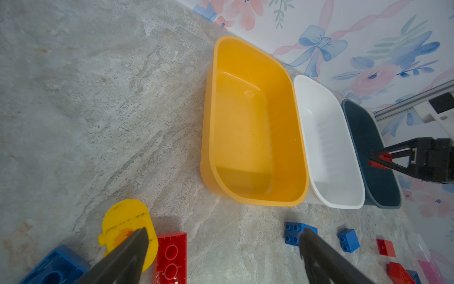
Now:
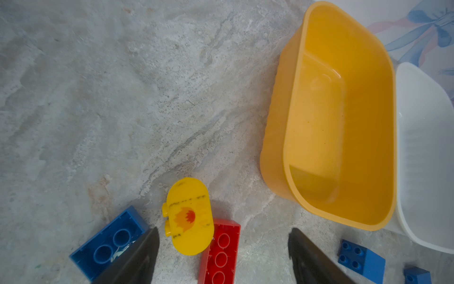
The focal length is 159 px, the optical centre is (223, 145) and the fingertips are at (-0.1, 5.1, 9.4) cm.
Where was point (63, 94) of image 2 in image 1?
out of view
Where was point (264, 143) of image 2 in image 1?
[201, 154]
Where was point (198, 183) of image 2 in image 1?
[136, 202]
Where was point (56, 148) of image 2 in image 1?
out of view
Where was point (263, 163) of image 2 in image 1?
[202, 172]
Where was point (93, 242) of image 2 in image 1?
out of view
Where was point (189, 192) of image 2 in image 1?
[127, 214]
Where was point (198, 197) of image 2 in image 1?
[137, 216]
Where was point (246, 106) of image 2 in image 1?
[182, 124]
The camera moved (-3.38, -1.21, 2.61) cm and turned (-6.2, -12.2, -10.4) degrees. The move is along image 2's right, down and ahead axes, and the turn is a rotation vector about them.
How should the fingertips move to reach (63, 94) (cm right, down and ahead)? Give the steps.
Same point in image 1: out of view, so can't triangulate
Depth by eye ≈ 15.4 cm
Right of the camera ≈ -15.5 cm
Down from the camera ≈ -4.6 cm
From the fingertips = (right, down, depth) − fingertips = (-15.5, -4.6, 15.4) − (-0.1, 5.1, 9.4) = (-15.4, -9.7, 6.0) cm
Between the fingers? no
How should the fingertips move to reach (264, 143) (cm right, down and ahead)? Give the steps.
Same point in image 1: (201, 154)
Lens distortion: small
Corrected for the turn = (201, 154) rotated by (6.2, 12.2, 10.4) degrees = (235, 136)
Parallax in x = 235 − 264 = -29 px
Pixels from centre = 235 − 223 = 12 px
Depth = (focal length × move right − pixels from centre × move ahead) ÷ parallax = (159 × (-3.38) − 12 × 2.61) ÷ (-29) = (-537.42 − 31.32) ÷ (-29) = -568.74 ÷ (-29) = 19.6 cm
Right of the camera = (x − centre x) × depth ÷ focal length = (264 − 223) × 19.6 ÷ 159 = 5.1 cm
Down from the camera = (y − centre y) × depth ÷ focal length = (143 − 145) × 19.6 ÷ 159 = -0.2 cm
From the fingertips = (right, down, depth) − fingertips = (5.1, -0.2, 19.6) − (-0.1, 5.1, 9.4) = (5.2, -5.3, 10.2) cm
Between the fingers? no
